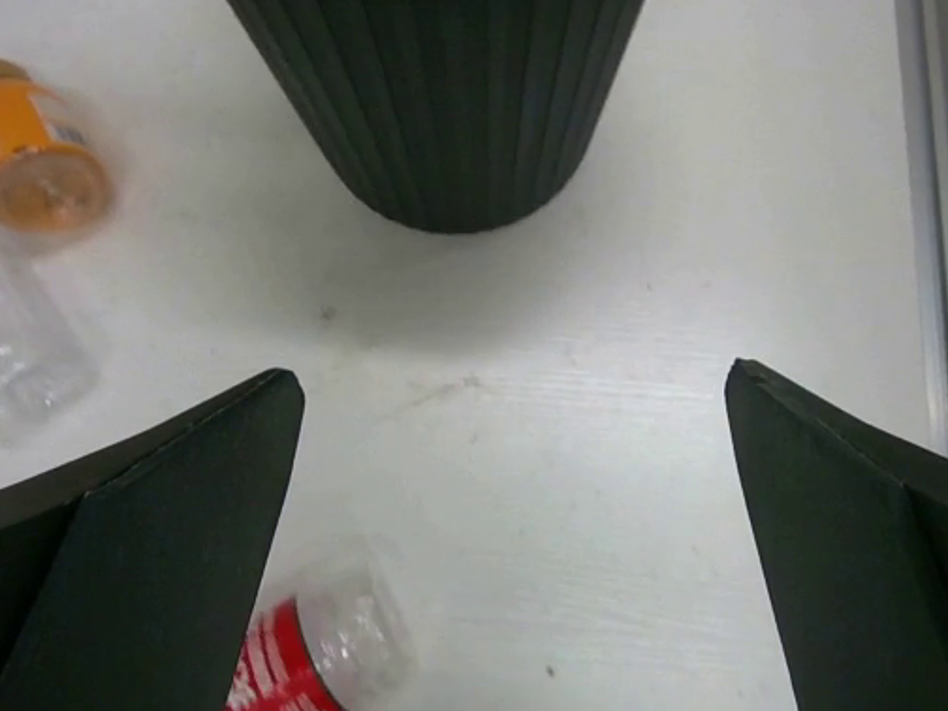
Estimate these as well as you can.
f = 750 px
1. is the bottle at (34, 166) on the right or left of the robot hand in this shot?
Left.
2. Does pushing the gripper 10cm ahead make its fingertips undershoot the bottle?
Yes.
